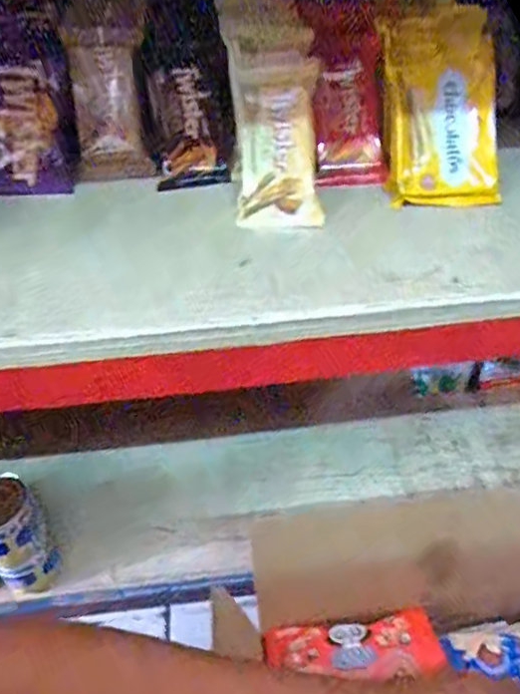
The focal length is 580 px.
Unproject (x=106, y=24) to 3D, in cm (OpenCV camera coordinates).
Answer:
(-14.7, -30.7, 54.5)

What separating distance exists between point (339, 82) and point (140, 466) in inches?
23.33

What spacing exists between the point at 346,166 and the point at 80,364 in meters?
0.31

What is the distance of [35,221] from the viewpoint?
0.56 metres

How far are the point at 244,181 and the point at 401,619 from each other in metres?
0.43

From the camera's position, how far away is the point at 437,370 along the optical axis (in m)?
0.89

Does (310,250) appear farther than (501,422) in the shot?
No

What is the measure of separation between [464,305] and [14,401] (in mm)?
349

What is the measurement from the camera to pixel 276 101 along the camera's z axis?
19.59 inches

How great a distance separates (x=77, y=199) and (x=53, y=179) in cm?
3.6

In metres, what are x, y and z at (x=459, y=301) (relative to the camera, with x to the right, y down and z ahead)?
(0.149, -0.034, 0.424)

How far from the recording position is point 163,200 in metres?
0.56

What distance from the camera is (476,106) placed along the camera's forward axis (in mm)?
505

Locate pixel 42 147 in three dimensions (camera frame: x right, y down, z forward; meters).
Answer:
(-0.214, -0.196, 0.566)

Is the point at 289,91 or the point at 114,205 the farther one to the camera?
the point at 114,205

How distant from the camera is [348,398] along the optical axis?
0.90 metres

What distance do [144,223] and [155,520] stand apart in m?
0.42

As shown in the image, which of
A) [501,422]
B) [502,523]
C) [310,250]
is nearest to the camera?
[310,250]

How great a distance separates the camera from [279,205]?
1.656 feet

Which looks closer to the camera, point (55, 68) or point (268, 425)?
point (55, 68)

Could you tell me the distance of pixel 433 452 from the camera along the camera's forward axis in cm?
83.9

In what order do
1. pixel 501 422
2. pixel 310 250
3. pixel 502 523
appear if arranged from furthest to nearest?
pixel 501 422
pixel 502 523
pixel 310 250

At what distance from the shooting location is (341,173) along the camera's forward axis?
0.54 metres
